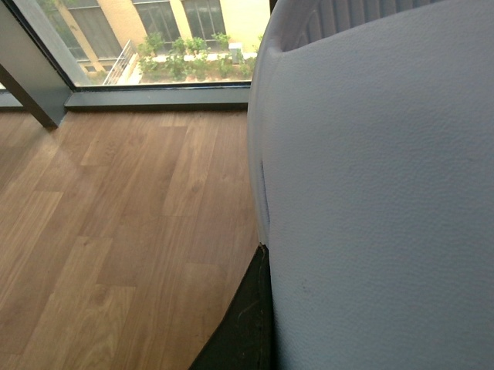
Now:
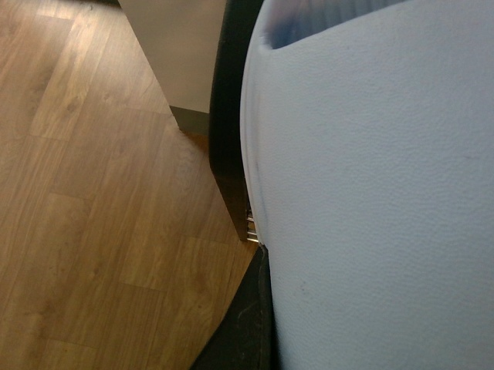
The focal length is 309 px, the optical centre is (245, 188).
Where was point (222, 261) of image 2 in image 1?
hidden
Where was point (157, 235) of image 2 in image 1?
hidden
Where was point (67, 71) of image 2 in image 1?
[187, 162]
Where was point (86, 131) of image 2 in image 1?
[210, 206]
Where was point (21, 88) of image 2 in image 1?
[152, 181]
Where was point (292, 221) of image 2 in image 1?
moved
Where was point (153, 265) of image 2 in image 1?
hidden
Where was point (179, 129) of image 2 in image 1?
hidden
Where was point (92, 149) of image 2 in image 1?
[218, 220]
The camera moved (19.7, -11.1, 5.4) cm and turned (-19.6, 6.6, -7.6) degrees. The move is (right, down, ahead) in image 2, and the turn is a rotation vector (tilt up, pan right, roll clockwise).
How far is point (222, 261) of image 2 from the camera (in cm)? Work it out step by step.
Same point in image 1: hidden, so can't triangulate
Depth by eye ≈ 63.7 cm
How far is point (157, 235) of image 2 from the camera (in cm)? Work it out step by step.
Same point in image 1: hidden, so can't triangulate
Depth by eye ≈ 64.9 cm
